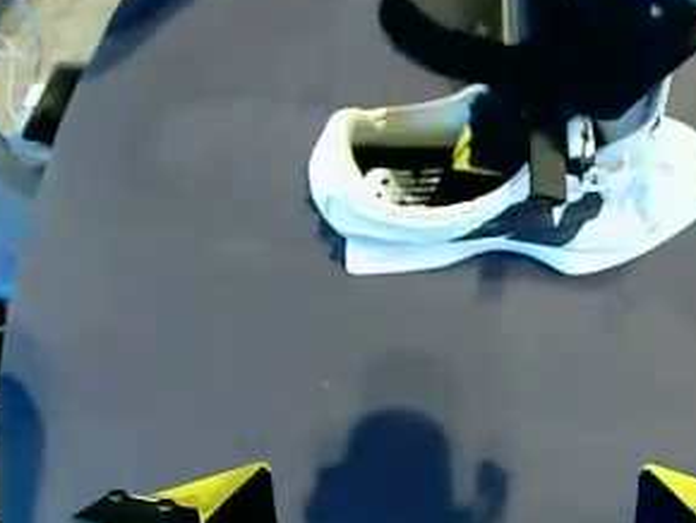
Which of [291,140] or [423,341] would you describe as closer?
[423,341]

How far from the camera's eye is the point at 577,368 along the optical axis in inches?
12.53

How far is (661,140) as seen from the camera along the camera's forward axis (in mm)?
284

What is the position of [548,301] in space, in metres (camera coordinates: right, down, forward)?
(0.139, 0.027, 0.333)

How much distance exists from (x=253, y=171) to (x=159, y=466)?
23.4cm

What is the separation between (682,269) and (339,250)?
10.29 inches

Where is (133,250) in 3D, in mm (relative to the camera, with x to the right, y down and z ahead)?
(-176, -10, 385)

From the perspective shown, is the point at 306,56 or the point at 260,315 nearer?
the point at 260,315

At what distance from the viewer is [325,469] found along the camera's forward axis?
0.325m

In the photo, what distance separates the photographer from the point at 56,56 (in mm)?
1486

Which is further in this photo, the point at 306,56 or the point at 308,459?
the point at 306,56

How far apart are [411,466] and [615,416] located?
0.487ft

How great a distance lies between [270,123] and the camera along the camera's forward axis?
0.397 m

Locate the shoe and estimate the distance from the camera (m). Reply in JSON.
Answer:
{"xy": [618, 214], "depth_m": 0.291}

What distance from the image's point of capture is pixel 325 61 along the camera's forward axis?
1.333 ft

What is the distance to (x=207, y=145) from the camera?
1.311 feet

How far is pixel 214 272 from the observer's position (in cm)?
37.1

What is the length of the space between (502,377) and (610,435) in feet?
0.296
